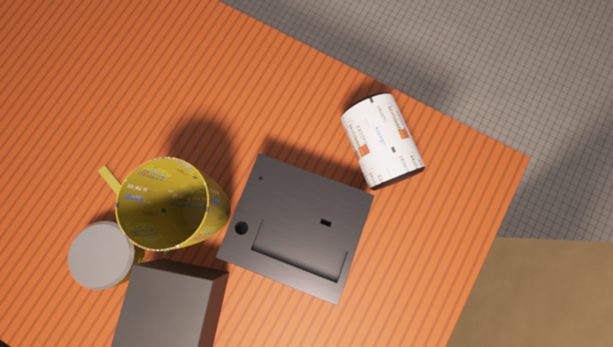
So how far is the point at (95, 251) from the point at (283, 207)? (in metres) 0.246
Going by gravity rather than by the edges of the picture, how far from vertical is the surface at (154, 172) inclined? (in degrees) 2
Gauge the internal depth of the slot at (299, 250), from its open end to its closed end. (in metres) 0.009
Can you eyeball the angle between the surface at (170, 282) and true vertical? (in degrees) 90
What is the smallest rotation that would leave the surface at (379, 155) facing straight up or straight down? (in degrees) 31
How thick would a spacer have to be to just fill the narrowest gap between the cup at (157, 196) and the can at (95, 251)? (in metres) 0.054
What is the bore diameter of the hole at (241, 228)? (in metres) 0.016
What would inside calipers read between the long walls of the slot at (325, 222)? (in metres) 0.006
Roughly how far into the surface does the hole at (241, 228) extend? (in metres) 0.027
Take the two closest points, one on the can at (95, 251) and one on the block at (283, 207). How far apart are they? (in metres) 0.113
